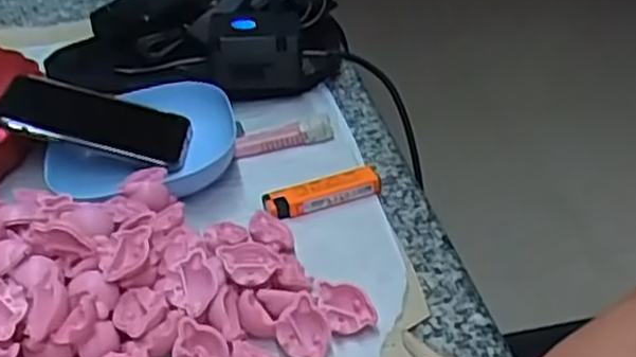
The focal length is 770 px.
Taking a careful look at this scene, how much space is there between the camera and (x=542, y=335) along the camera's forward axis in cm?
125.8

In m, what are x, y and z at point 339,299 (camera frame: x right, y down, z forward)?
(0.012, 0.068, 0.436)

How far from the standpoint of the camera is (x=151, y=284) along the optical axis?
1.466ft

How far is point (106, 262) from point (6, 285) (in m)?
0.057

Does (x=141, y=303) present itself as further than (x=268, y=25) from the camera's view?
No

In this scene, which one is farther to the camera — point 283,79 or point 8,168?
point 283,79

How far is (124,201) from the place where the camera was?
1.619ft

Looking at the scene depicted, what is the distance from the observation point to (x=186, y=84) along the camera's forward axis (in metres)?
0.625

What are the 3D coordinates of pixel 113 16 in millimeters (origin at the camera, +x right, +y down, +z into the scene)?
(-213, -169, 799)

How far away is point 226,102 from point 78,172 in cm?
13.1

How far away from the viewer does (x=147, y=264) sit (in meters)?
0.441

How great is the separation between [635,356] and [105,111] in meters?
0.436

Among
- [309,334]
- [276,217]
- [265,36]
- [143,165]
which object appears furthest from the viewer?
[265,36]

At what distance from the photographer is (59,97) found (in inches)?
23.57

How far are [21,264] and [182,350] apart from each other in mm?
96

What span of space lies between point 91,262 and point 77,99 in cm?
21.1

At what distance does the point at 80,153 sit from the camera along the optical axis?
22.16 inches

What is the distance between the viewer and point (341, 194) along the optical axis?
534 millimetres

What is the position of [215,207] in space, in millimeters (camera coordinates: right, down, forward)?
(-72, 20, 539)

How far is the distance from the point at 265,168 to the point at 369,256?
0.418ft

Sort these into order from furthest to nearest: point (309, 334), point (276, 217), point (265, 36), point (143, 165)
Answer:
point (265, 36)
point (143, 165)
point (276, 217)
point (309, 334)

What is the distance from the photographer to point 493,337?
0.429m

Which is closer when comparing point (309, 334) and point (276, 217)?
point (309, 334)
